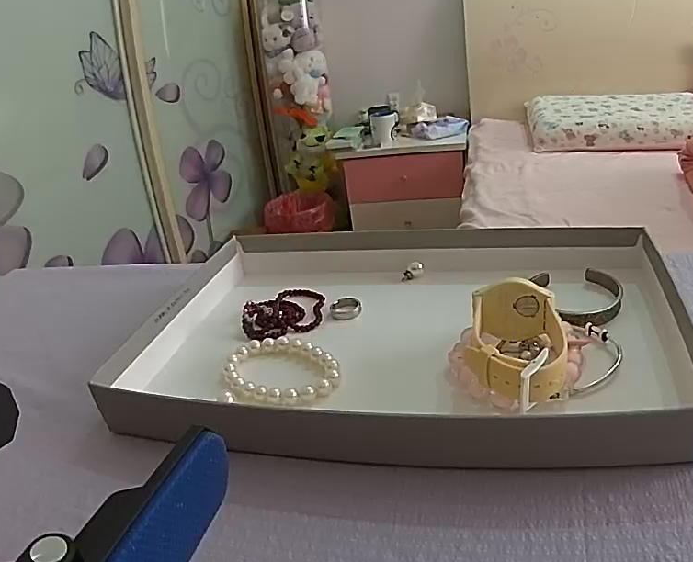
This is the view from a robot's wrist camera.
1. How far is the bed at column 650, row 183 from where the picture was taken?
That's 1.348 m.
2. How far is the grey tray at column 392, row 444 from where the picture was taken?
That's 0.246 m.
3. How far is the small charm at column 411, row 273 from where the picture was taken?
That's 0.419 m.
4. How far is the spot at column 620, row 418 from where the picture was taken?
That's 0.207 m.
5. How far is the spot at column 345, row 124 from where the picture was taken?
That's 2.299 m.
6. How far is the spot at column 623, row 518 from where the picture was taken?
That's 0.199 m.
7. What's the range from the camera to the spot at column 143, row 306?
It's about 0.462 m away.
